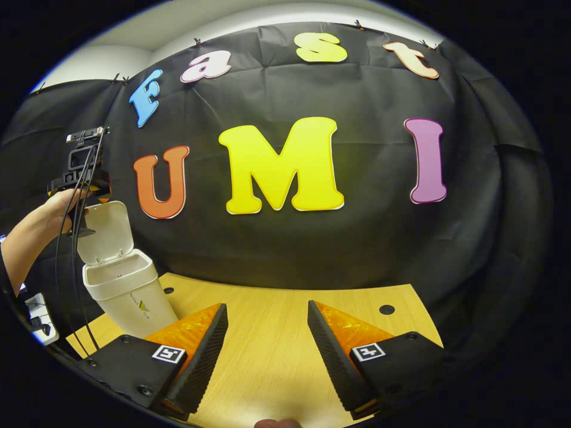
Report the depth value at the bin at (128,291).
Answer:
About 275 millimeters.
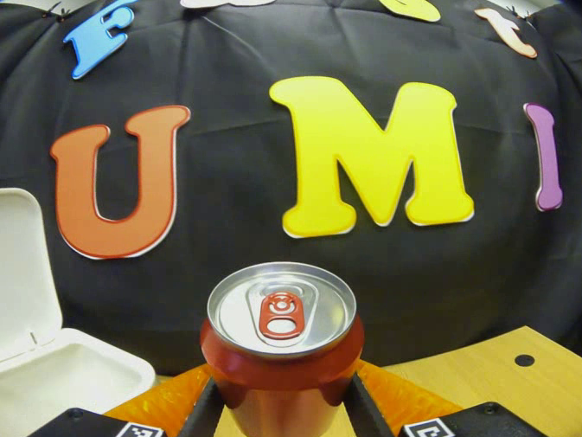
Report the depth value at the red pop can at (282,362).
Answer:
About 78 millimeters.
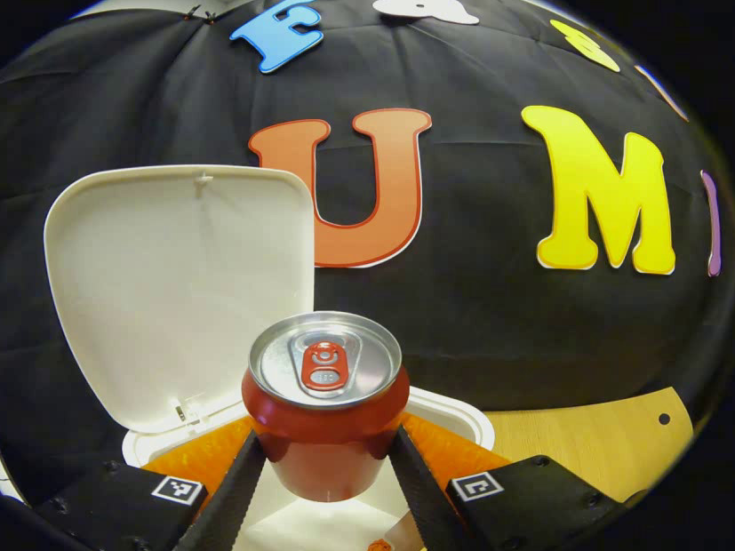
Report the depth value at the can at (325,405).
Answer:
About 79 millimeters.
